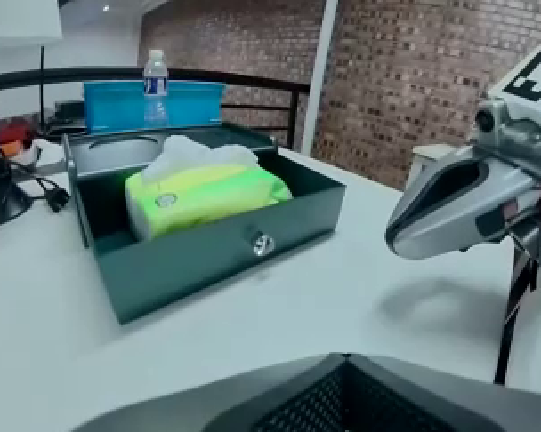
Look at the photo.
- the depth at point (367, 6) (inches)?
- About 70 inches.
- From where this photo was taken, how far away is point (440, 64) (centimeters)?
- About 151 centimeters.
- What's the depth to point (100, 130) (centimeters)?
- About 71 centimeters.
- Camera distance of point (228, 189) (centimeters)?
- About 23 centimeters.
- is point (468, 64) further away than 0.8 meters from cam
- Yes.
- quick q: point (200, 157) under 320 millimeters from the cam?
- Yes.
